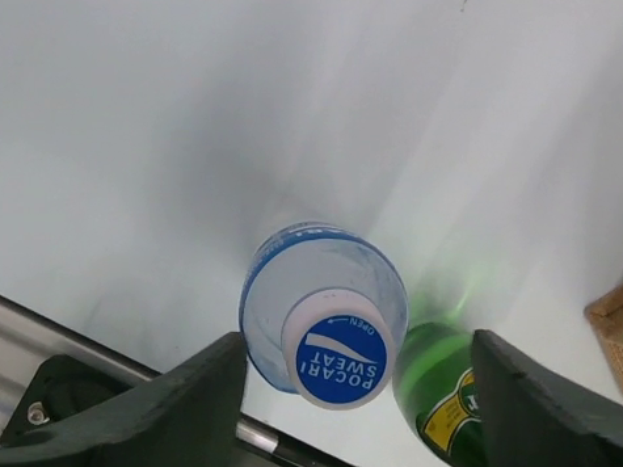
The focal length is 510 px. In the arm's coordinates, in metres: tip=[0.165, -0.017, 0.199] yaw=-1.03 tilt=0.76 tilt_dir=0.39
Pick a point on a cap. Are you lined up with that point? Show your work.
Cap: pixel (337, 343)
Spot straight below the gripper: (357, 341)
Offset right in the picture: about -0.007 m
Offset up in the picture: about 0.003 m
Picture right, in the arm's axes = (cos(yaw), sin(yaw)) = (cos(-1.03), sin(-1.03)) = (0.515, -0.857)
Picture up, in the arm's axes = (-sin(yaw), cos(yaw)) = (0.857, 0.515)
Move = offset right * picture right + offset up * picture up = -0.007 * (0.515, -0.857) + 0.003 * (0.857, 0.515) = (-0.001, 0.008) m
New position = tip + move = (0.165, -0.017) + (-0.001, 0.008) = (0.164, -0.009) m
Distance to move = sqrt((-0.001)^2 + 0.008^2) = 0.008 m
Lined up (within 0.02 m)? 0.008 < 0.02, so yes
